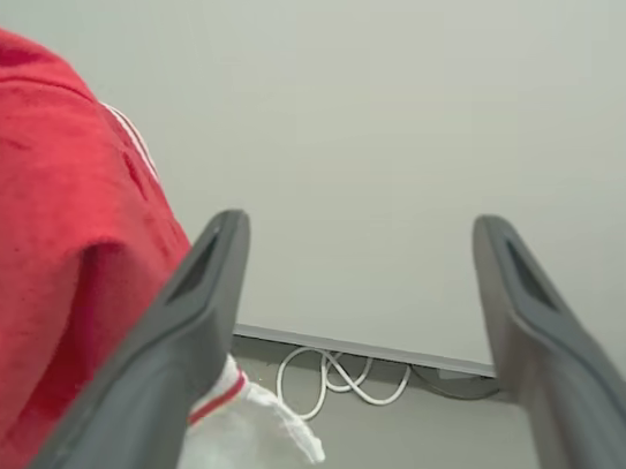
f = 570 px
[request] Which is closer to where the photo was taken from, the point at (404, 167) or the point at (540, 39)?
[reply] the point at (540, 39)
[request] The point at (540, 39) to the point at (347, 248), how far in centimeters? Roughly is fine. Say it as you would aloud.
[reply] thirty-six centimetres
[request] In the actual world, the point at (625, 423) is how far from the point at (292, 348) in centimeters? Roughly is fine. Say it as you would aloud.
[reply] ninety-one centimetres
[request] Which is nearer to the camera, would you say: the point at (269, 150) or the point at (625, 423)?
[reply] the point at (625, 423)
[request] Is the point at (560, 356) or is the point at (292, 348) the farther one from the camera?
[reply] the point at (292, 348)
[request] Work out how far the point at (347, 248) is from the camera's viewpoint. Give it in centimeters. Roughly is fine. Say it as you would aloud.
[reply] seventy-seven centimetres
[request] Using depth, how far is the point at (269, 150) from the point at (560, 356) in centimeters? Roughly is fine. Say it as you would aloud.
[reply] sixty-nine centimetres
